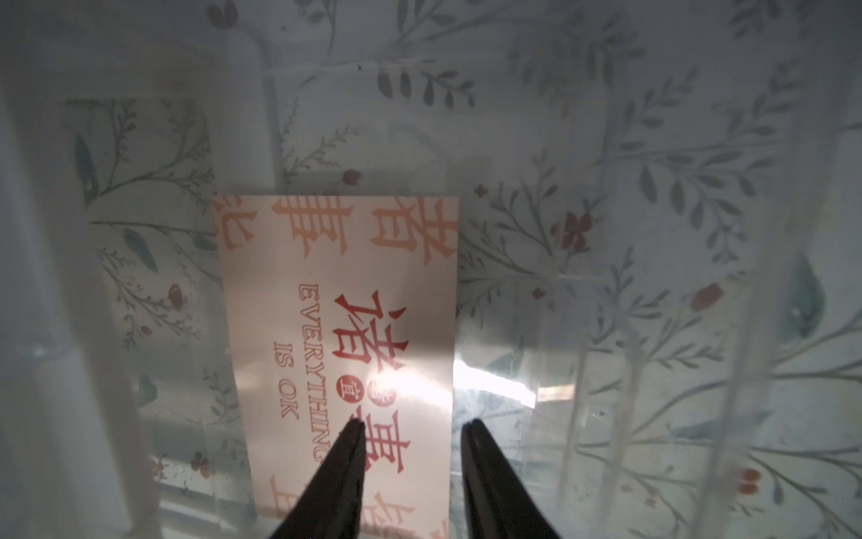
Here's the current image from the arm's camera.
To center the gripper on the pale peach postcard at (339, 268), go left or right? Reply in plain English.
In this image, the pale peach postcard at (339, 268) sits on the gripper's left.

how far do I still have to push forward to be even with the pale peach postcard at (339, 268)
[millimeters] Reply in plain English.
In the gripper's forward direction, the gap from the tips to the pale peach postcard at (339, 268) measures 40mm.

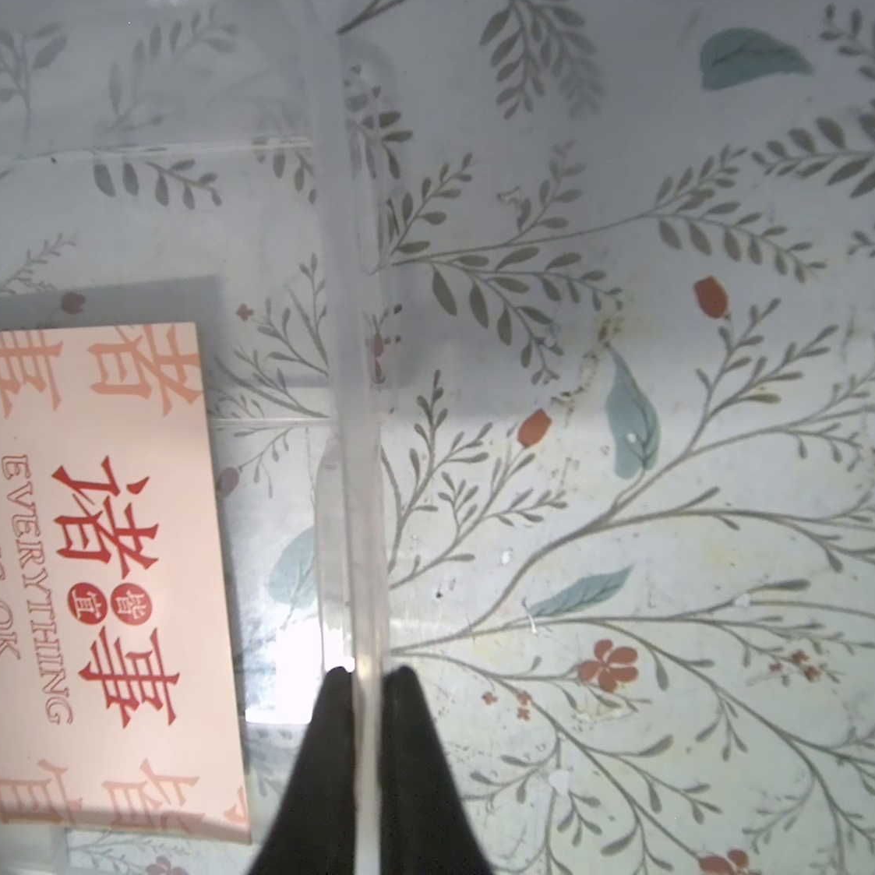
To center the gripper on the pale peach postcard at (44, 428), go left or right? Reply in plain English.
In this image, the pale peach postcard at (44, 428) sits on the gripper's left.

how far do I still have to push forward to be even with the pale peach postcard at (44, 428)
[millimeters] Reply in plain English.
In the gripper's forward direction, the gap from the tips to the pale peach postcard at (44, 428) measures 65mm.

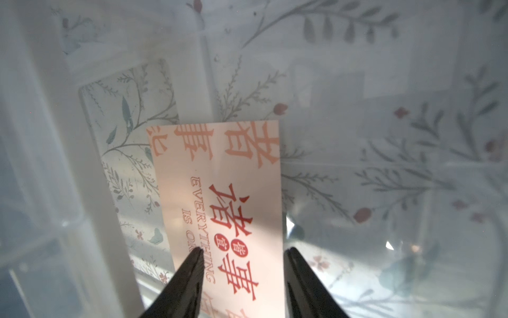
To center the gripper on the pale peach postcard at (217, 162), go left or right? Reply in plain English.
In this image, the pale peach postcard at (217, 162) sits on the gripper's left.

how far do I still have to push forward to be even with the pale peach postcard at (217, 162)
[millimeters] Reply in plain English.
In the gripper's forward direction, the gap from the tips to the pale peach postcard at (217, 162) measures 30mm.

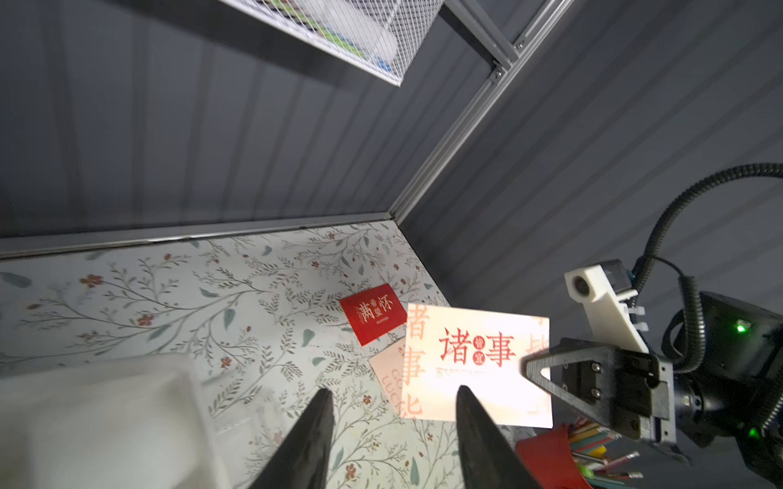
To center the gripper on the pale peach postcard at (466, 347), go left or right? Reply in plain English.
In this image, the pale peach postcard at (466, 347) sits on the gripper's right.

how far do I still have to push forward to be even with the pale peach postcard at (466, 347)
[millimeters] Reply in plain English.
In the gripper's forward direction, the gap from the tips to the pale peach postcard at (466, 347) measures 128mm.

